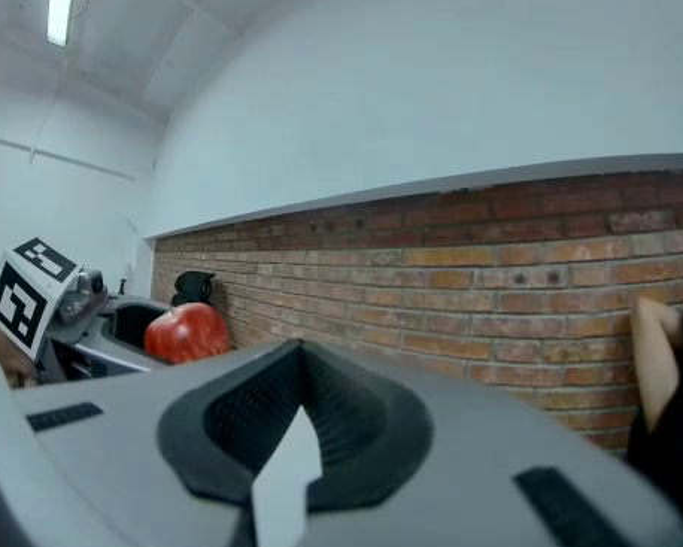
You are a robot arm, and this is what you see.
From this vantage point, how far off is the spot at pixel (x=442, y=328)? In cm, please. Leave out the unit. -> 58.0
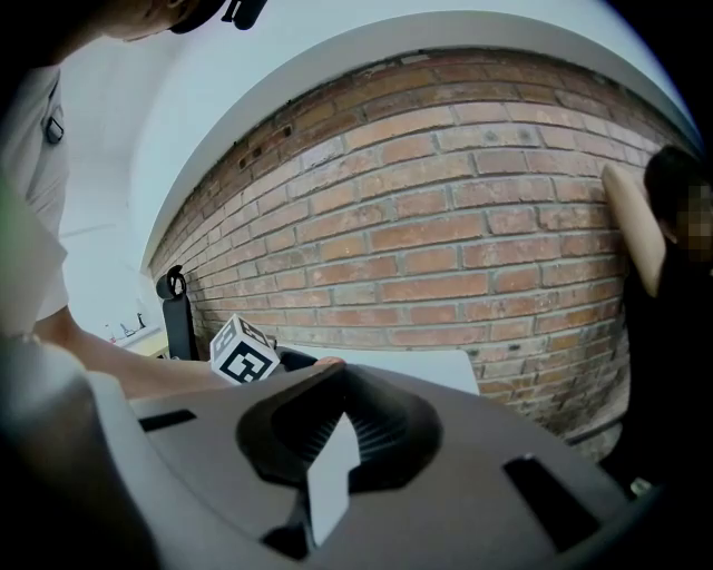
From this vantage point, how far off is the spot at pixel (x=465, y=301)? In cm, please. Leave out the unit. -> 31.4
